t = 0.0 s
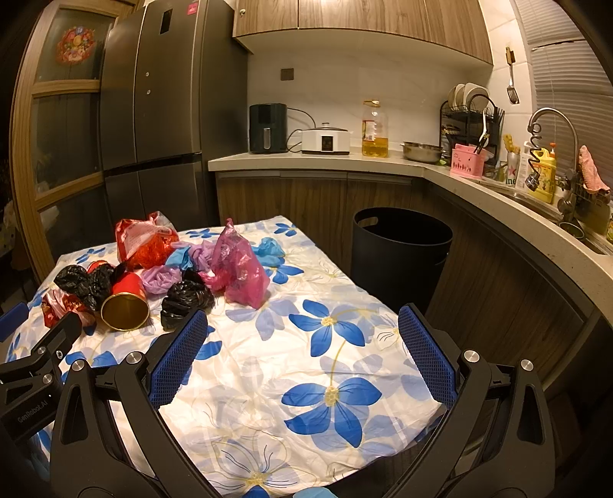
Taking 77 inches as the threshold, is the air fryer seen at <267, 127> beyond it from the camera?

nope

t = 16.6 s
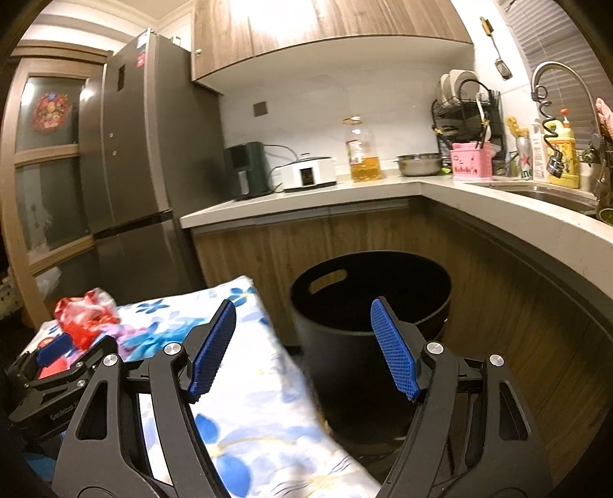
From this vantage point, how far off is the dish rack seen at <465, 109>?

31.0 inches

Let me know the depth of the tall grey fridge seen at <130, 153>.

29.4 inches

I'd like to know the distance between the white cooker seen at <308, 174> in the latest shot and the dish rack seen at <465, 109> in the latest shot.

34.3 inches

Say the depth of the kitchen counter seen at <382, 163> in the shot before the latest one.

35.5 inches

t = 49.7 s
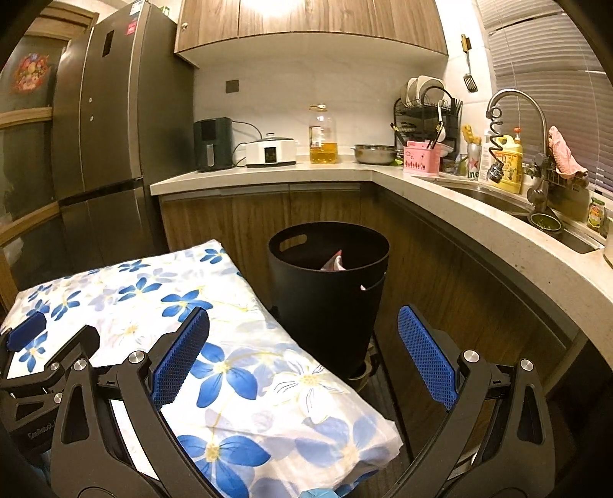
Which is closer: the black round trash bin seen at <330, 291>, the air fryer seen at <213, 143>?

the black round trash bin

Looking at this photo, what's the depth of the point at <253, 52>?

40.3 inches

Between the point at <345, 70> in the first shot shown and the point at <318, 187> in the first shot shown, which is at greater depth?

the point at <345, 70> in the first shot shown

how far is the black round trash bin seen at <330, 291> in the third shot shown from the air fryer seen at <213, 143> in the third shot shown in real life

44.1 inches

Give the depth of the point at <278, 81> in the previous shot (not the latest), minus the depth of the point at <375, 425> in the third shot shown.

39.9 inches

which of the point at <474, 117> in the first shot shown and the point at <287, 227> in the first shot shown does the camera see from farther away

the point at <474, 117> in the first shot shown

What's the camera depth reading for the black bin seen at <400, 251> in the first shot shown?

14.9 inches

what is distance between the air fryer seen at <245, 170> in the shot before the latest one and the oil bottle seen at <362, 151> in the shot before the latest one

23.5 inches

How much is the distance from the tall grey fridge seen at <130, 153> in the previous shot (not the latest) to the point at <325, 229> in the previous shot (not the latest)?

35.7 inches

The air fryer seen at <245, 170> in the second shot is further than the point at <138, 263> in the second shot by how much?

8.9 inches

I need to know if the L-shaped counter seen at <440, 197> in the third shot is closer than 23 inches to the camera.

yep

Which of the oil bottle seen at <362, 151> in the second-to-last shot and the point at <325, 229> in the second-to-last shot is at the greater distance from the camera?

the oil bottle seen at <362, 151> in the second-to-last shot

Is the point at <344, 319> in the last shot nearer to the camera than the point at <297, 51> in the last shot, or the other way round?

the point at <344, 319> in the last shot

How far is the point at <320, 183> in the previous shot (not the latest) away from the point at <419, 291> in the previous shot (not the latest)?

31.1 inches

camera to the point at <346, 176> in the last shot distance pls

35.0 inches

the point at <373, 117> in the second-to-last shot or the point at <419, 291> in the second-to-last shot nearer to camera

the point at <419, 291> in the second-to-last shot

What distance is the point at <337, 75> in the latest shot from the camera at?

46.8 inches

